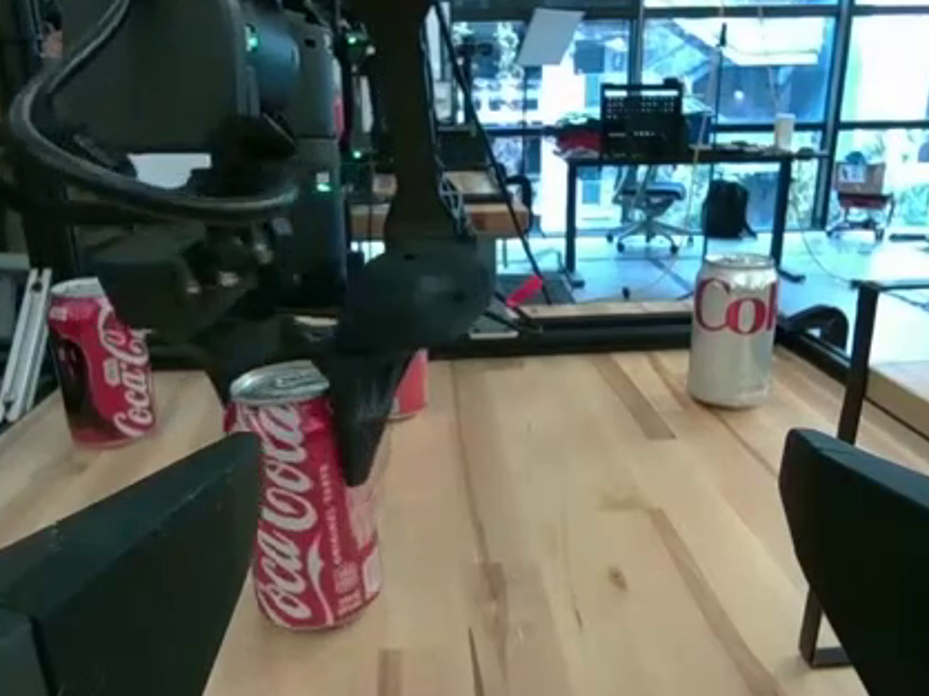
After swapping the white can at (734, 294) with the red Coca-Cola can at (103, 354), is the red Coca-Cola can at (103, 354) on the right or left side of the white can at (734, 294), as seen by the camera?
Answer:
Right
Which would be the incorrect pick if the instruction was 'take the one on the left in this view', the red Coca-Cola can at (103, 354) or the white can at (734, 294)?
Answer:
The white can
